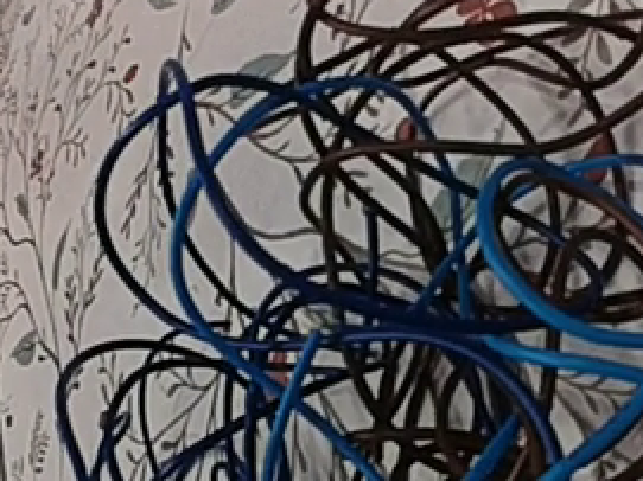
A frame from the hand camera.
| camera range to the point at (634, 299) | 12 centimetres |
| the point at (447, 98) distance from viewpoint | 17 centimetres |
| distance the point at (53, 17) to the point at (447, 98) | 33 centimetres |
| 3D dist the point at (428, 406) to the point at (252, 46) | 13 centimetres |
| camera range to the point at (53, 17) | 43 centimetres |
